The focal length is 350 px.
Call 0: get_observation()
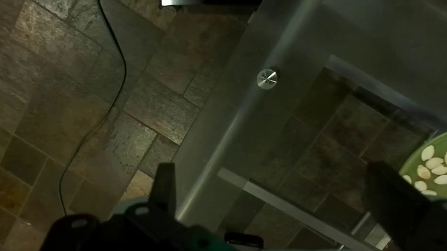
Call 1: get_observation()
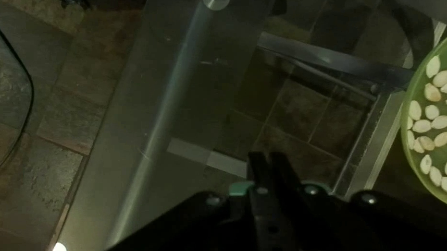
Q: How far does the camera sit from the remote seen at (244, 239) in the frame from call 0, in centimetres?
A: Around 46.0 cm
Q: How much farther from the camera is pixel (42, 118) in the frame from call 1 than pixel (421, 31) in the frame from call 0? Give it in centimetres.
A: 60.9 cm
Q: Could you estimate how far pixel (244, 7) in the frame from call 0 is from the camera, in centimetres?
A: Around 114.0 cm
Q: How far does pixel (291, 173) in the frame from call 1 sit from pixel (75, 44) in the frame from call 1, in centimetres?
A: Around 100.8 cm
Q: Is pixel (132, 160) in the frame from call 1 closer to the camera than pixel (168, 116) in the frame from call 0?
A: Yes
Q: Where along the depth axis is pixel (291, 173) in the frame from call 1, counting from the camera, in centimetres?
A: Around 14.4 cm
